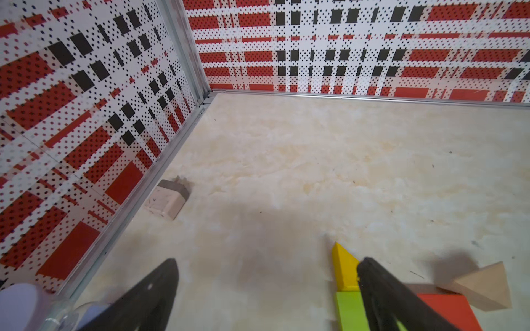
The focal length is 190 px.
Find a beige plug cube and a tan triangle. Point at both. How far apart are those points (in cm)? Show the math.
Beige plug cube: at (167, 200), depth ≈ 25.5 cm
Tan triangle: at (484, 286), depth ≈ 16.7 cm
Difference across the image ≈ 33.7 cm
Depth difference = 25.5 - 16.7 = 8.8 cm
Straight-line distance = √(difference across the image² + depth difference²) = √(33.7² + 8.8²) = 34.8 cm
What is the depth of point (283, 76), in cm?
47.1
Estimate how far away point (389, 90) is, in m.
0.444
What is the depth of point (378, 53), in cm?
39.4
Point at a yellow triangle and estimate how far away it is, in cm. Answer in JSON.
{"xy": [342, 267], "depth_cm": 18.6}
